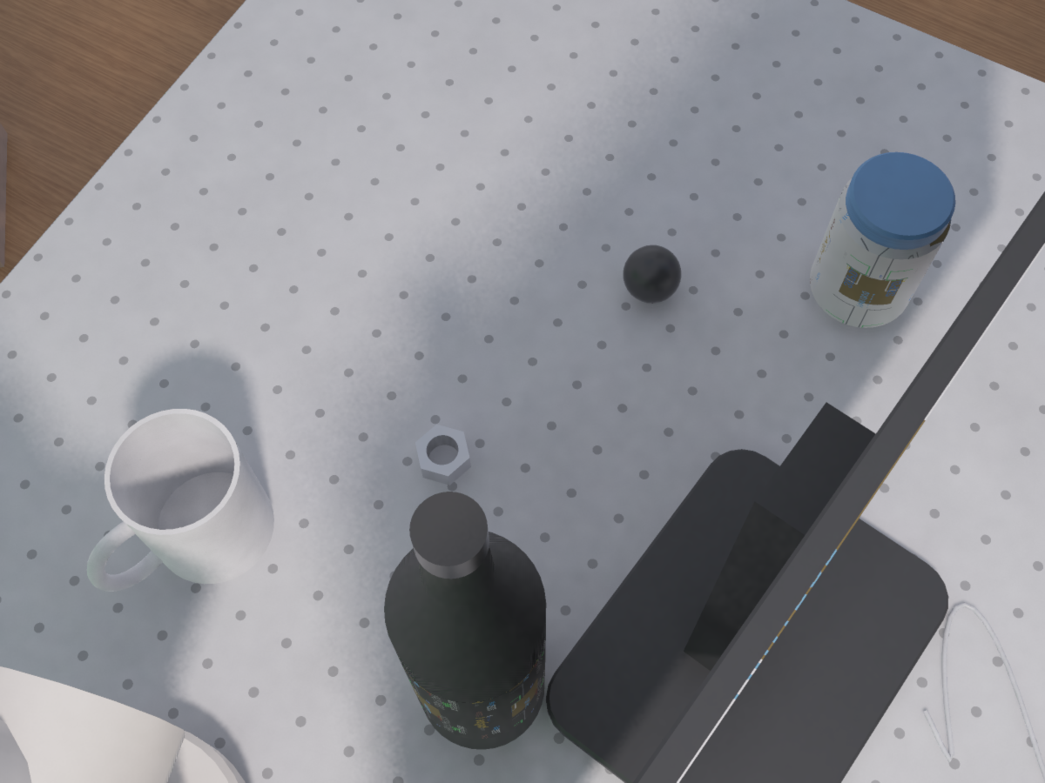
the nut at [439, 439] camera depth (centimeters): 80
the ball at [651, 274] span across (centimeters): 4
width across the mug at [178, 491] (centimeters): 9
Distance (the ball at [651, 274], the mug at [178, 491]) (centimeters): 34
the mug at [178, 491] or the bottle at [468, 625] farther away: mug
